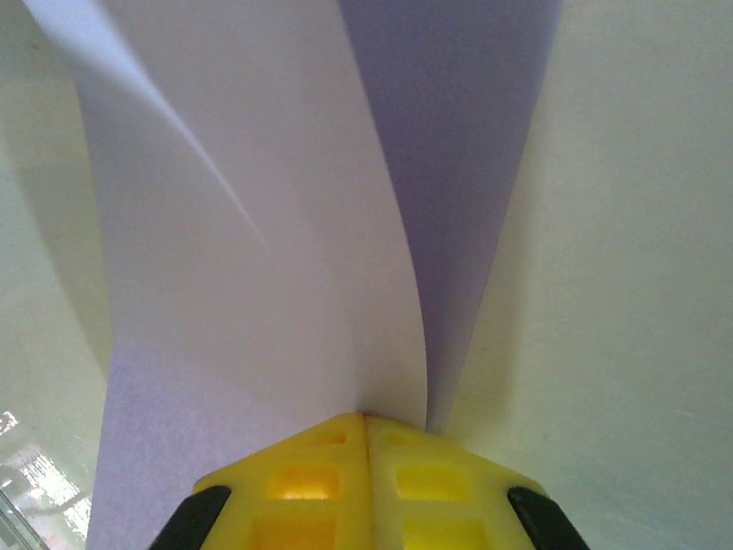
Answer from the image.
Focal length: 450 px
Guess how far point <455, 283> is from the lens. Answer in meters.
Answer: 0.068
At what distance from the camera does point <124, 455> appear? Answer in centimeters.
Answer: 14.3
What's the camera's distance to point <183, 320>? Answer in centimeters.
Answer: 11.0
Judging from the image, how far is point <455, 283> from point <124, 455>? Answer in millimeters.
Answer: 130
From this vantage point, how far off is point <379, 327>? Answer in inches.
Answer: 3.1
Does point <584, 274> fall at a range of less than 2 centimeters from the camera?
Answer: no
